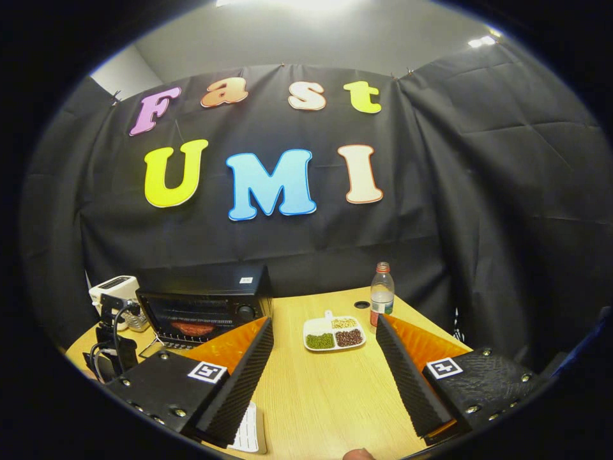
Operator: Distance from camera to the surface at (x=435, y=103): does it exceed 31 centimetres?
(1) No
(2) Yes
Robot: 2
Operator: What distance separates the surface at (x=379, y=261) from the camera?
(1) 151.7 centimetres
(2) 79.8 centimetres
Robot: 2
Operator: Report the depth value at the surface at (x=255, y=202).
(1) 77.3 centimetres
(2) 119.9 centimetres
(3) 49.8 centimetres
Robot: 1
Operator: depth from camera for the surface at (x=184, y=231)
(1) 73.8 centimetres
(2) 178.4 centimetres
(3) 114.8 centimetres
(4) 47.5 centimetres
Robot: 1
